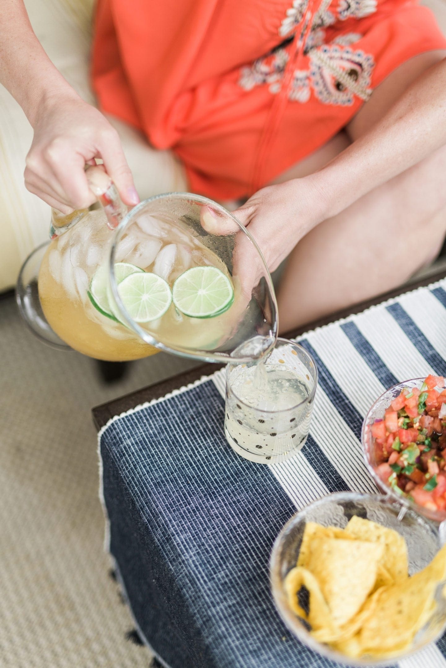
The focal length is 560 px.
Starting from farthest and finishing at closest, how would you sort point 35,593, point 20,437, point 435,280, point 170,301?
1. point 20,437
2. point 35,593
3. point 435,280
4. point 170,301

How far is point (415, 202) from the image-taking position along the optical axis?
100 cm

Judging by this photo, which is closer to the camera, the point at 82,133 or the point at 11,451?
the point at 82,133

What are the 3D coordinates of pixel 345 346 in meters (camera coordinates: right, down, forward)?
(0.19, 0.02, 0.86)

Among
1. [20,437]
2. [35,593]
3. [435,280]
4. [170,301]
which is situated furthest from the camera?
[20,437]

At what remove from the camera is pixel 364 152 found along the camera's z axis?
0.89m

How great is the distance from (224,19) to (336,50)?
0.21m

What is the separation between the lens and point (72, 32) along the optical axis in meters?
1.25

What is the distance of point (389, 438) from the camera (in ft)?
2.09

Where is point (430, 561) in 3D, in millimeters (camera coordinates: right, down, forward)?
(222, 243, 595)

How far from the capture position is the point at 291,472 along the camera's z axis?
0.72 m

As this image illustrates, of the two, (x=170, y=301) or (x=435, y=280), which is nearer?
(x=170, y=301)

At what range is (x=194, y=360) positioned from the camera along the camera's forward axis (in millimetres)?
1452

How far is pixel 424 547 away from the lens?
1.99 feet

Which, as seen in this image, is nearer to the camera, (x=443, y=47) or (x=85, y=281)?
(x=85, y=281)

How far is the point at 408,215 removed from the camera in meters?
1.02

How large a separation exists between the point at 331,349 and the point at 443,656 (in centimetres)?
42

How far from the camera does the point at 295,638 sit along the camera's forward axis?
1.93 feet

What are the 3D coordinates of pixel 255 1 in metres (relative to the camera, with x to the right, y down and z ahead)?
(0.05, -0.54, 0.90)

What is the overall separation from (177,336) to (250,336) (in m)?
0.09

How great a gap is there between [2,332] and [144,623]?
86 cm

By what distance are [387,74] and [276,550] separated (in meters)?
0.84

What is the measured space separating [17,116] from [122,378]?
0.65 m
